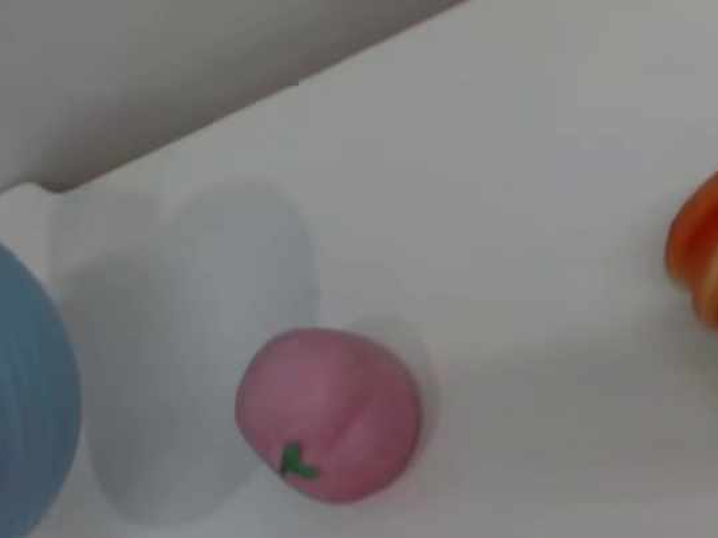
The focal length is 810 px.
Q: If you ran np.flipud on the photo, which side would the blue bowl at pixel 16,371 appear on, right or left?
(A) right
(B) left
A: (B) left
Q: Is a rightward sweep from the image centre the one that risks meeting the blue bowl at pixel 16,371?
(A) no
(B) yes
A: (A) no
